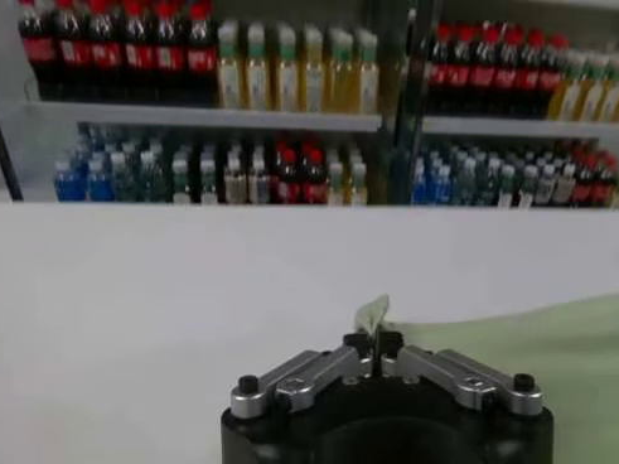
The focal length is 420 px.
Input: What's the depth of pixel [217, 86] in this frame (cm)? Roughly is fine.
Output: That's 108 cm.
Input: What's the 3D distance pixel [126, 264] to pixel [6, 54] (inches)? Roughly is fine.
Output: That's roughly 38 in.
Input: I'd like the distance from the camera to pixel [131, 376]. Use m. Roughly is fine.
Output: Around 0.28 m.
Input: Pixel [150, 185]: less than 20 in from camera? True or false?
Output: false
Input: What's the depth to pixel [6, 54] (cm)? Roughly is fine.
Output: Looks like 104 cm.
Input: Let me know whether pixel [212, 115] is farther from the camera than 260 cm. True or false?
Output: false
